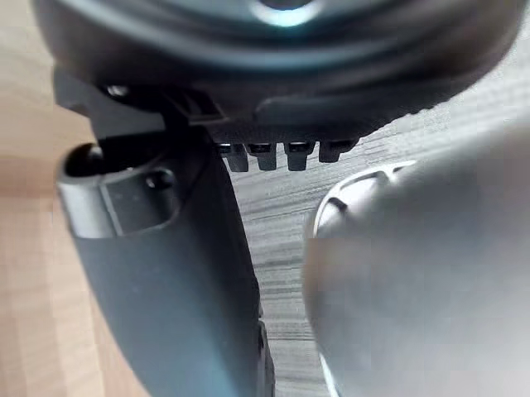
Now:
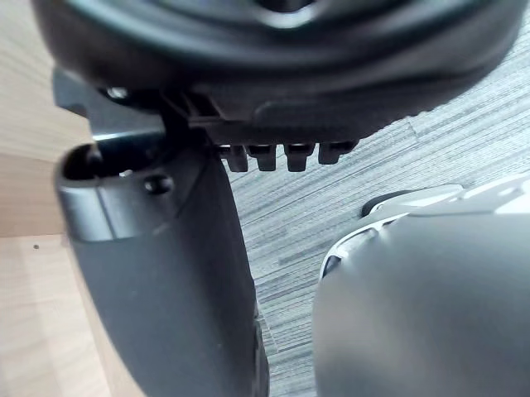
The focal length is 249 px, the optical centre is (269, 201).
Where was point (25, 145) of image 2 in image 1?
[29, 149]
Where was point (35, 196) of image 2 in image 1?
[43, 177]
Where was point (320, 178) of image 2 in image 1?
[278, 205]
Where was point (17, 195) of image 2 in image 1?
[28, 176]
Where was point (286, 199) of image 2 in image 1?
[248, 216]
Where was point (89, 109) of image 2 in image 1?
on the gripper
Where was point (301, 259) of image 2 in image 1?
hidden
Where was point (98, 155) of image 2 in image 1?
on the gripper
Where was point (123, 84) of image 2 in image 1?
on the gripper
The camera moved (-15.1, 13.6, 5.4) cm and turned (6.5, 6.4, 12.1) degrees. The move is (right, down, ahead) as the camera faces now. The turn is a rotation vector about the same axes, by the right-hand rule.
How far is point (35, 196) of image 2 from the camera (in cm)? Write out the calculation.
Same point in image 1: (43, 177)
Lens distortion: small
Without the rotation = (43, 177) rotated by (-6.5, -6.4, -12.1) degrees = (-12, 261)
Disparity in y = 261 - 196 = 65 px
Pixels from centre = 261 - 201 = 60 px
Depth = (focal length × move down - pixels from centre × move ahead) / disparity = (249 × 13.6 - 60 × 5.4) / 65 = (3386.4 - 324) / 65 = 3062.4 / 65 = 47.1 cm
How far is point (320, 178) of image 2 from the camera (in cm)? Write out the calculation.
Same point in image 1: (278, 205)
Lens distortion: small
Without the rotation = (278, 205) rotated by (-6.5, -6.4, -12.1) degrees = (254, 234)
Disparity in x = 254 - 320 = -66 px
Pixels from centre = 254 - 269 = -15 px
Depth = (focal length × move right - pixels from centre × move ahead) / disparity = (249 × (-15.1) - (-15) × 5.4) / (-66) = (-3759.9 - (-81)) / (-66) = -3678.9 / (-66) = 55.7 cm
